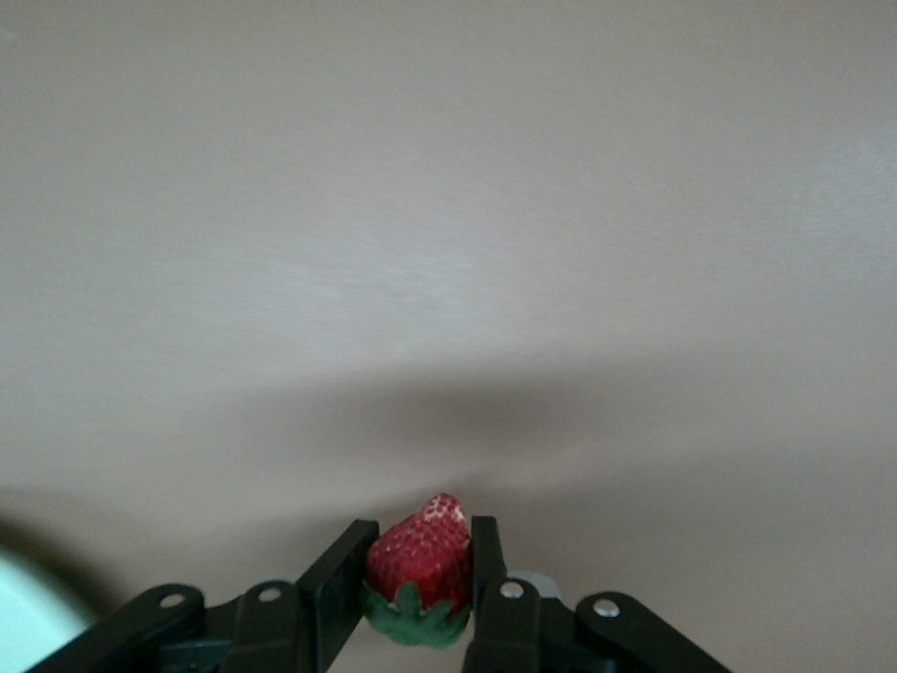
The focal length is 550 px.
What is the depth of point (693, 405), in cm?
20.9
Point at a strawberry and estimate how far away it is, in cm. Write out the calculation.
Pixel: (419, 558)
Edge pixels: (416, 512), (416, 645)
Span in pixels = 645 - 512 = 133 px
Real span: about 3.3 cm
Distance = focal length * real span / span in pixels = 550 * 3.3 / 133 = 13.6 cm
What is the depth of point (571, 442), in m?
0.21
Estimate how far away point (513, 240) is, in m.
0.21
